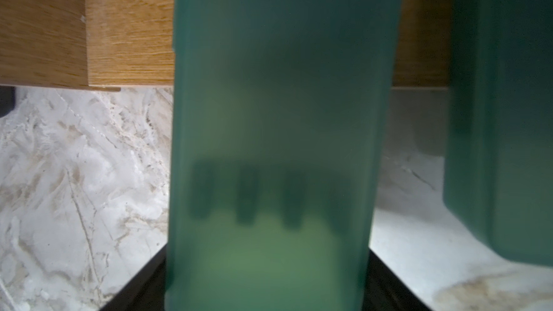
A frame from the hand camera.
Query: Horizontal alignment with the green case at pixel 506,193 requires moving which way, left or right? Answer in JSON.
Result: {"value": "right"}
